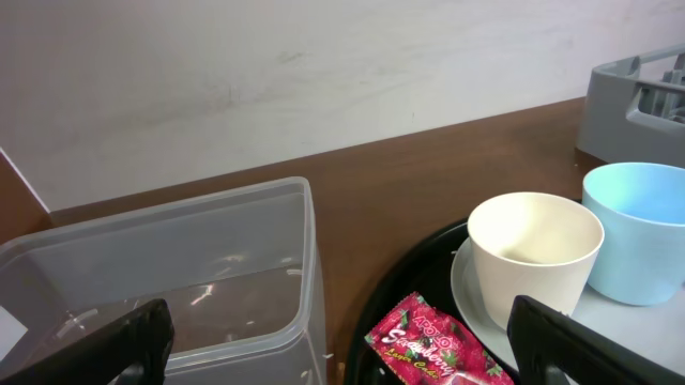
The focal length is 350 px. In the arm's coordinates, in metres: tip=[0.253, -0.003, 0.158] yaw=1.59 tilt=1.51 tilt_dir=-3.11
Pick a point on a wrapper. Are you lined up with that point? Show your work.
Wrapper: at (434, 342)
Going straight down, the gripper lands: below the image
Error right in the image ≈ 0.038 m
Error up in the image ≈ 0.096 m
Image right, in the arm's axes = (cos(yaw), sin(yaw)) = (cos(1.59), sin(1.59)) = (-0.019, 1.000)
Image up, in the arm's axes = (-sin(yaw), cos(yaw)) = (-1.000, -0.019)
Move = error right × image right + error up × image up = 0.038 × (-0.019, 1.000) + 0.096 × (-1.000, -0.019) = (-0.097, 0.036) m
Goal = tip + move = (0.253, -0.003) + (-0.097, 0.036) = (0.156, 0.033) m
Distance to move = √((-0.097)² + 0.036²) = 0.103 m
Lined up (within 0.02 m)? 0.103 ≥ 0.02, so no
